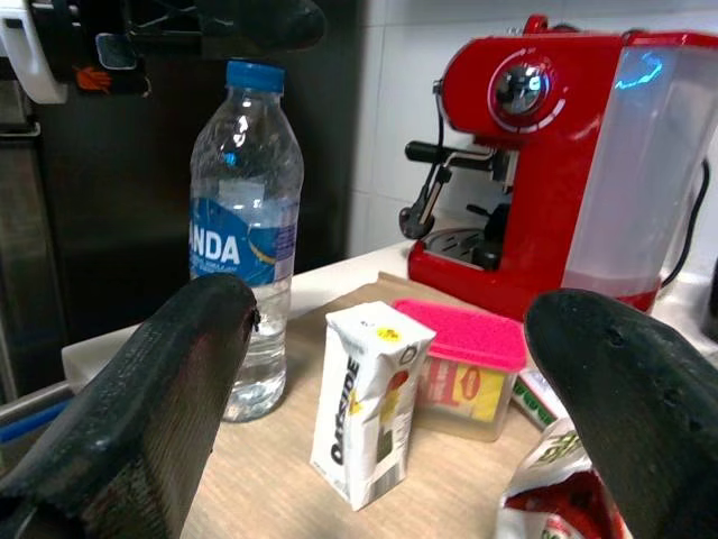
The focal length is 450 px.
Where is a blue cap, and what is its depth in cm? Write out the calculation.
Location: (260, 78)
Edge pixels: (227, 72), (283, 80)
Apparent span = √((283 - 227)² + (80 - 72)²) = 57 px
Physical span ≈ 2.9 cm
Distance from the camera = focal length · physical span / apparent span = 450 · 2.9 / 57 = 22.9 cm
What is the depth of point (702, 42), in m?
0.347
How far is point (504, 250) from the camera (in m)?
0.458
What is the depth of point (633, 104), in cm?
37.0
